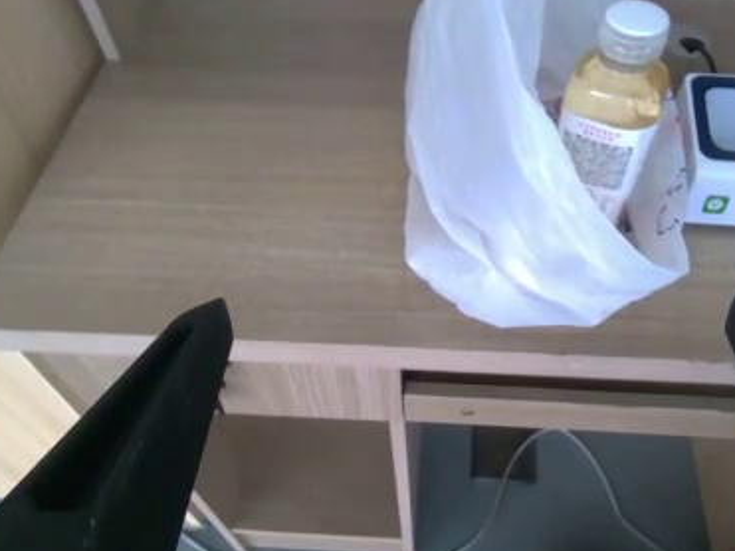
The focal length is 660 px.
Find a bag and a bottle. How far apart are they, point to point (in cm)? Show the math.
Bag: pixel (520, 250), depth ≈ 39.5 cm
Bottle: pixel (617, 92), depth ≈ 38.3 cm
Offset across the image ≈ 10.7 cm
Depth offset = 39.5 - 38.3 = 1.2 cm
Straight-line distance = √(offset across the image² + depth offset²) = √(10.7² + 1.2²) = 10.8 cm
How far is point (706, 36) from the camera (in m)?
0.653
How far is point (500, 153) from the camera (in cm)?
38.2
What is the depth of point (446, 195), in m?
0.430
